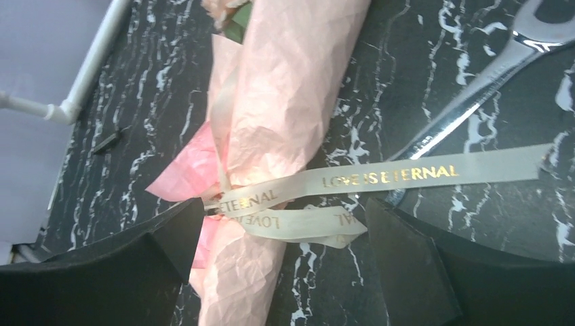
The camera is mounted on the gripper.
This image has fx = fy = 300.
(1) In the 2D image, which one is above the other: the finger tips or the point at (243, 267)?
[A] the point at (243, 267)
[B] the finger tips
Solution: [B]
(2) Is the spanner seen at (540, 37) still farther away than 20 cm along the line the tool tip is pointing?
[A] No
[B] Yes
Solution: [A]
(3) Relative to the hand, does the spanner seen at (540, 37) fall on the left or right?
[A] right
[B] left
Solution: [A]
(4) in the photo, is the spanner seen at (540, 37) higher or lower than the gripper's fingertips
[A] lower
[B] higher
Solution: [B]
